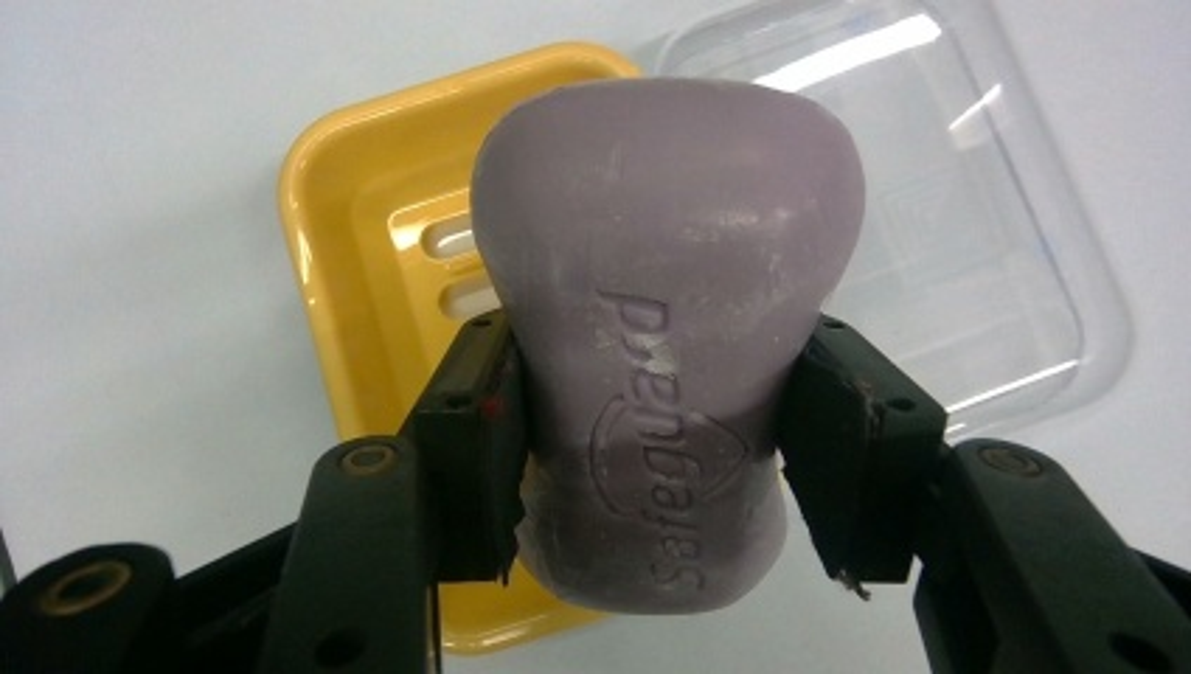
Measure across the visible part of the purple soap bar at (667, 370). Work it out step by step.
Actual span: about 7.5 cm
Edge pixels: (667, 82), (667, 610)
Span in pixels = 610 - 82 = 528 px
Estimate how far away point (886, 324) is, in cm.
17.1
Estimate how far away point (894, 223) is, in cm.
17.3
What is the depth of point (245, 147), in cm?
17.8
